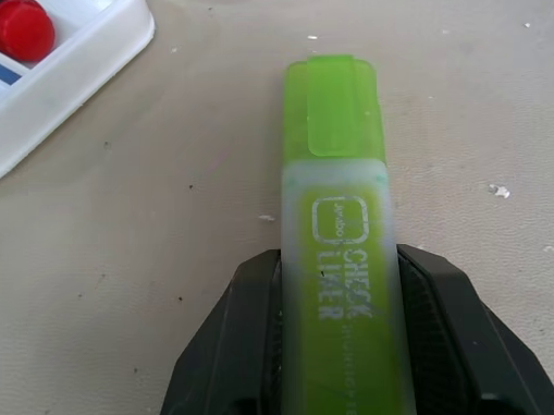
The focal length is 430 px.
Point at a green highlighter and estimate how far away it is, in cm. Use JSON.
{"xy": [340, 281], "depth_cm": 8.4}
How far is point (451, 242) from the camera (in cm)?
10.8
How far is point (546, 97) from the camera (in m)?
0.129
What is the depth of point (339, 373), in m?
0.077
